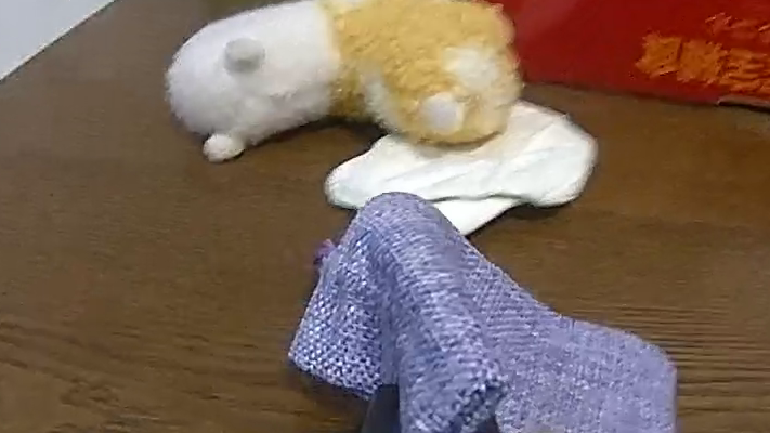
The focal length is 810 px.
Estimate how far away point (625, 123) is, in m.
0.36
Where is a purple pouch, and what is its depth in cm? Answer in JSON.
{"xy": [479, 339], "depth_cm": 13.0}
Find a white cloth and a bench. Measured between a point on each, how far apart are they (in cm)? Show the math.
White cloth: pixel (468, 166), depth ≈ 28.3 cm
Bench: pixel (2, 328), depth ≈ 20.8 cm
Gap in the image plane ≈ 14.5 cm
Depth gap = 28.3 − 20.8 = 7.5 cm
Straight-line distance = √(gap in the image plane² + depth gap²) = √(14.5² + 7.5²) = 16.3 cm
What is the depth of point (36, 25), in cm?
77.9
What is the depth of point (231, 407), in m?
0.19
